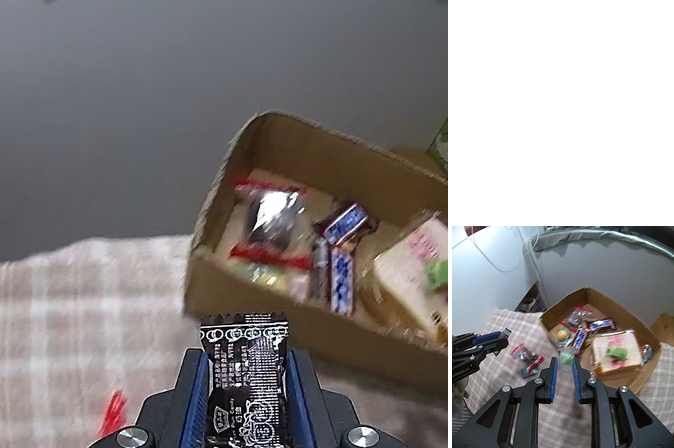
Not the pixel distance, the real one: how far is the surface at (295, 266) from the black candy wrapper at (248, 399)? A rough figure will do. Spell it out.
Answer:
One hundred sixty-eight millimetres
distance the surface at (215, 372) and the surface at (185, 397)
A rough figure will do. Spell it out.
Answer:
Twenty-six millimetres
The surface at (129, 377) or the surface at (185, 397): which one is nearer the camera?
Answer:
The surface at (185, 397)
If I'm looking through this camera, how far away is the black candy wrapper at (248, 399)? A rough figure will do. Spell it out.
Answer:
One hundred twelve millimetres
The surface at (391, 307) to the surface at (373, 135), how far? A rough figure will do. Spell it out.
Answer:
Six hundred ninety-seven millimetres
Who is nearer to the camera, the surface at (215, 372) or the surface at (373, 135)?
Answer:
The surface at (215, 372)
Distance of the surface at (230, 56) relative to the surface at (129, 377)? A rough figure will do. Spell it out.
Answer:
Five hundred fifty-four millimetres
